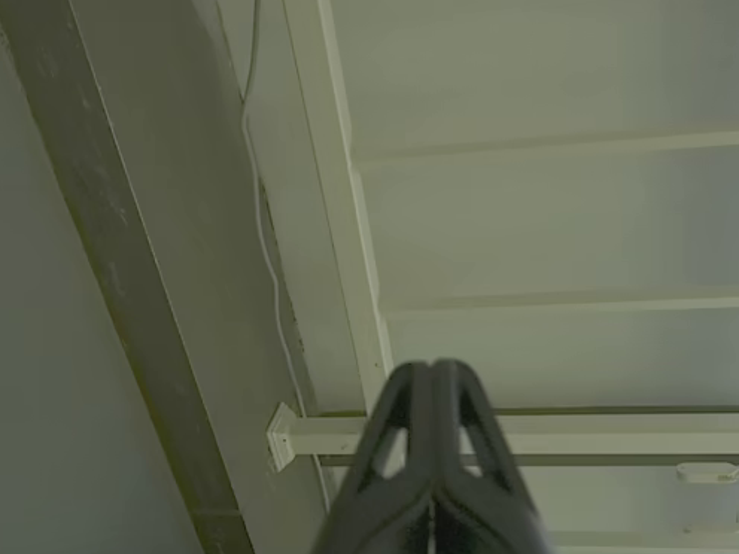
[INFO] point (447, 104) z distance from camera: 98.8 cm
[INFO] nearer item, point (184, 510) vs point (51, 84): point (51, 84)
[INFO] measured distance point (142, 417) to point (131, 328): 11.0 cm
